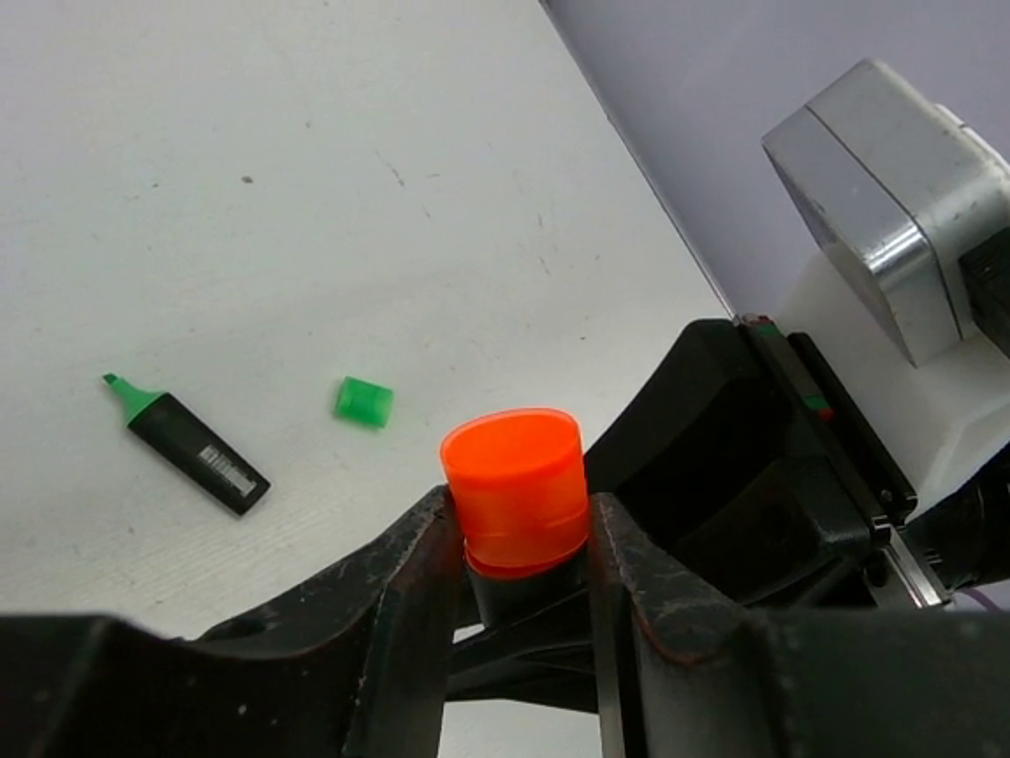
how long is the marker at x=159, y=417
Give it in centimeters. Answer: 10.0
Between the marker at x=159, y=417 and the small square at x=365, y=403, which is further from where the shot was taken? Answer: small square
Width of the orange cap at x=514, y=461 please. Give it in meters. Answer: 0.025
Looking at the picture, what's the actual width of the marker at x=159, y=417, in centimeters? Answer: 2.5
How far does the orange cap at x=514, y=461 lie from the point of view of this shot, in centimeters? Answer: 12.8
